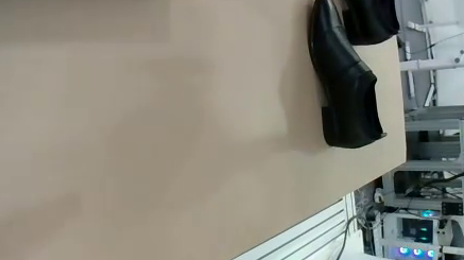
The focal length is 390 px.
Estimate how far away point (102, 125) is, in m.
0.36
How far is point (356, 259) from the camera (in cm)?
93.6
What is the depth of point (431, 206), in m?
2.63
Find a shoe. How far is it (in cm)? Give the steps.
Position in the image: (350, 118)
Endpoints: (317, 75), (367, 66)
Apparent size = √((367 - 317)² + (75 - 66)²) = 51 px
Actual size ≈ 8.6 cm
Distance = focal length · actual size / apparent size = 390 · 8.6 / 51 = 65.8 cm
